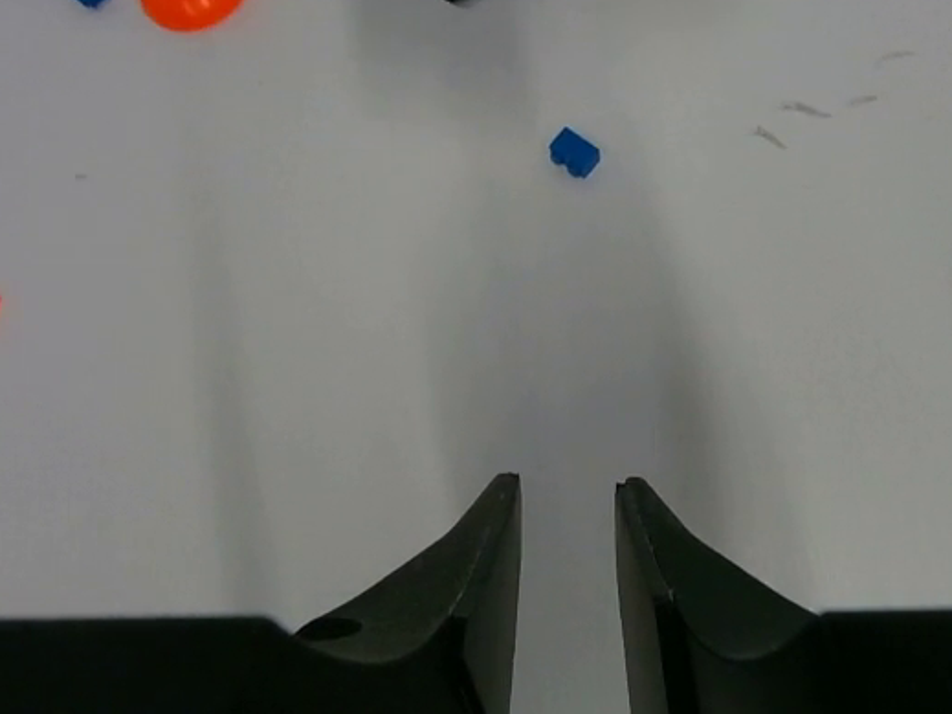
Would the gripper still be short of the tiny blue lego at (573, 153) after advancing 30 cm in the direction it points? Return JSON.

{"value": false}

